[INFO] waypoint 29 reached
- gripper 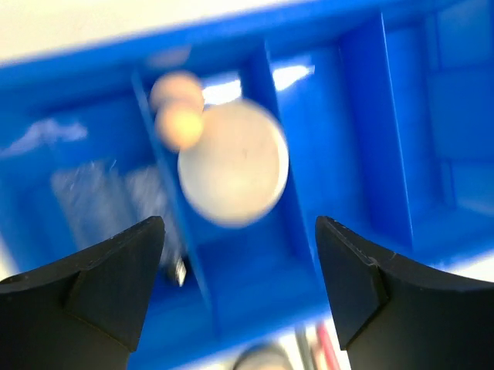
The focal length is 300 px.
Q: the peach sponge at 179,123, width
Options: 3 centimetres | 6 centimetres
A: 3 centimetres
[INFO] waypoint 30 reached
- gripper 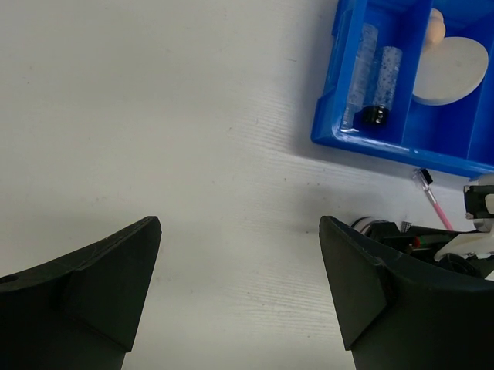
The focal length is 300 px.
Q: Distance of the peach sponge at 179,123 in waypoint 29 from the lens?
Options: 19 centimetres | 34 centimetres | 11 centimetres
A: 19 centimetres
